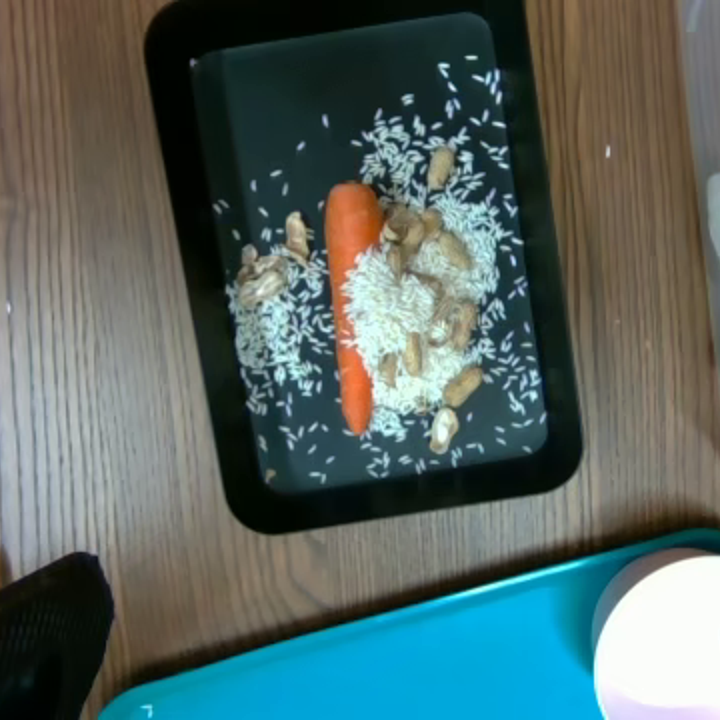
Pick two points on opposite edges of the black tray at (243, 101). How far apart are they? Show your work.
True size ≈ 20.3 cm
Edge pixels: (185, 273), (551, 221)
Size in the image = √((551 - 185)² + (273 - 221)²) = 370 px
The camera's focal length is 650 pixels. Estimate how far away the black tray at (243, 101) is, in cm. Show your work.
Depth = focal length × true size / size in the image = 650 × 20.3 / 370 = 35.7 cm
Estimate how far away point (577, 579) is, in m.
0.376
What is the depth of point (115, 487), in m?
0.370
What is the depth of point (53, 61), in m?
0.349
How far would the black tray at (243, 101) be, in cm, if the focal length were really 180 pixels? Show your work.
Depth = focal length × true size / size in the image = 180 × 20.3 / 370 = 9.9 cm
